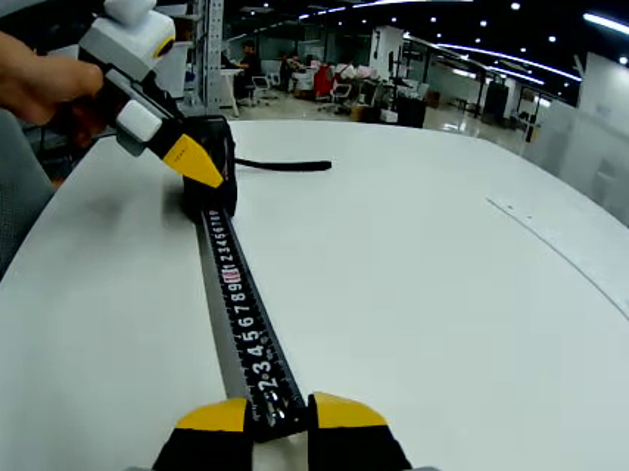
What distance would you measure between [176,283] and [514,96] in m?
7.079

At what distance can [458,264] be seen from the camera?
255mm

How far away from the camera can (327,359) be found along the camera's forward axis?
0.159 m

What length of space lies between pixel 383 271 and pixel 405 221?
0.312 ft

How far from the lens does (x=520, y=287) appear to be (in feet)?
0.775

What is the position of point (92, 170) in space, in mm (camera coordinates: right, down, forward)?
(-314, -99, 356)

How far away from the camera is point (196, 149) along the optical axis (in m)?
0.230

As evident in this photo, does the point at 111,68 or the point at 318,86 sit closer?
the point at 111,68

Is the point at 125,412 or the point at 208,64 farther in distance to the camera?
the point at 208,64

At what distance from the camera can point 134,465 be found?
8.9cm

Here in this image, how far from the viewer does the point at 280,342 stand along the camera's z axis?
166 mm

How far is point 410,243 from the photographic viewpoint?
0.901ft

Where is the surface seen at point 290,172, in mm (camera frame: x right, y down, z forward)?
(-29, -79, 386)

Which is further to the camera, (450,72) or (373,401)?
(450,72)

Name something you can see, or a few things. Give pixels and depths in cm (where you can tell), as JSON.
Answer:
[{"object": "white power strip", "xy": [573, 262]}, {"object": "black tape measure case", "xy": [220, 156], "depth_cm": 24.7}, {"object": "dark blade", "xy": [245, 330], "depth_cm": 14.7}]

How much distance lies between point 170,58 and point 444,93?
227.05 inches

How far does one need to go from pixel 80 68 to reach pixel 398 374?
0.306m

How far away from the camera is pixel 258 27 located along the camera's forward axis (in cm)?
529.4
